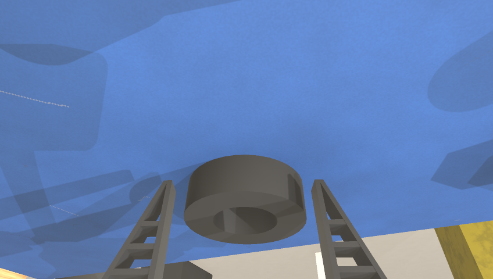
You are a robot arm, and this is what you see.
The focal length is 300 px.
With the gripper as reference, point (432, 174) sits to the right.
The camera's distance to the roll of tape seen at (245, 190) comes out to five inches.
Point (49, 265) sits nine inches from the gripper's fingertips.
